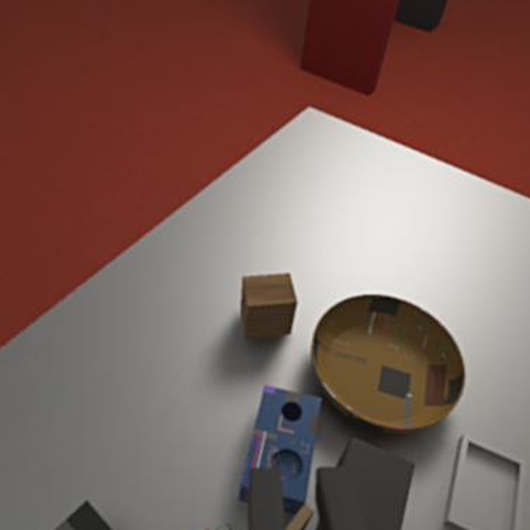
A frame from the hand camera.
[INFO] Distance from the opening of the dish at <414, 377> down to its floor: 0.027 m
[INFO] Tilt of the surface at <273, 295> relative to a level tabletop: 1 deg
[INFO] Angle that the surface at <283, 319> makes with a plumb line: 0 deg
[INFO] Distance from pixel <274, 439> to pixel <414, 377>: 0.155 m
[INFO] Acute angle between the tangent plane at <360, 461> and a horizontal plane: 0 deg
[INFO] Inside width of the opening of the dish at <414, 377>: 0.134 m
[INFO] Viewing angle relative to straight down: 42 deg
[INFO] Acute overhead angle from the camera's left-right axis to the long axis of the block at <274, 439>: 78 deg
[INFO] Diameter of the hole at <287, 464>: 0.024 m
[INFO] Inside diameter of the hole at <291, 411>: 0.017 m
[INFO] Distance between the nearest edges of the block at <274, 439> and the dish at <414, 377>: 0.010 m
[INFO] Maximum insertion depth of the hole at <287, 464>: 0.007 m
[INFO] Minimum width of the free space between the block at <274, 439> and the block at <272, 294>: 0.066 m
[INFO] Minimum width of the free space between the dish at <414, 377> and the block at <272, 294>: 0.021 m
